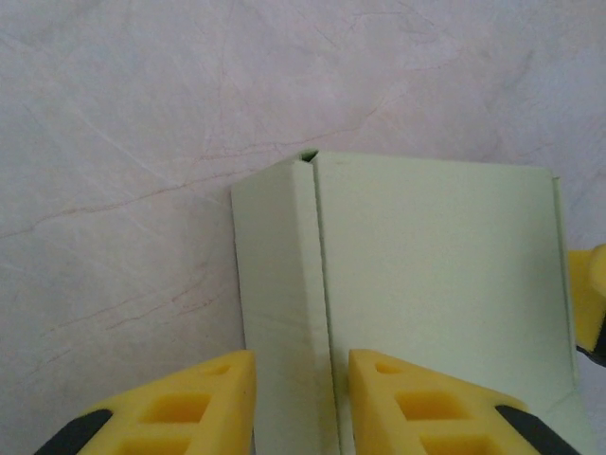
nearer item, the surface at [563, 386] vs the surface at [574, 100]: The surface at [563, 386]
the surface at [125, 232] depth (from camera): 10.3 centimetres
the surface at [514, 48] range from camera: 25.7 centimetres
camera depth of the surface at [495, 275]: 13.7 centimetres
